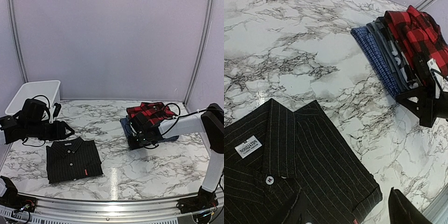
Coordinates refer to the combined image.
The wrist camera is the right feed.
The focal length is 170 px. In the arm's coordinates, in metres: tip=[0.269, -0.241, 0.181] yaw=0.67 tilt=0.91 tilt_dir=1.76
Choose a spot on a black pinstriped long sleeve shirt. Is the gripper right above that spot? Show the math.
Black pinstriped long sleeve shirt: at (281, 177)
Going straight down, the gripper lands at: (293, 182)
Error right in the picture ≈ -0.016 m
Error up in the picture ≈ 0.005 m
Picture right, in the arm's axes = (cos(yaw), sin(yaw)) = (cos(0.67), sin(0.67)) = (0.784, 0.621)
Picture up, in the arm's axes = (-sin(yaw), cos(yaw)) = (-0.621, 0.784)
Move = error right * picture right + error up * picture up = -0.016 * (0.784, 0.621) + 0.005 * (-0.621, 0.784) = (-0.016, -0.006) m
New position = tip + move = (0.269, -0.241) + (-0.016, -0.006) = (0.253, -0.247) m
Length of the move = sqrt((-0.016)^2 + (-0.006)^2) = 0.017 m
Lined up (within 0.02 m)? 0.017 < 0.02, so yes
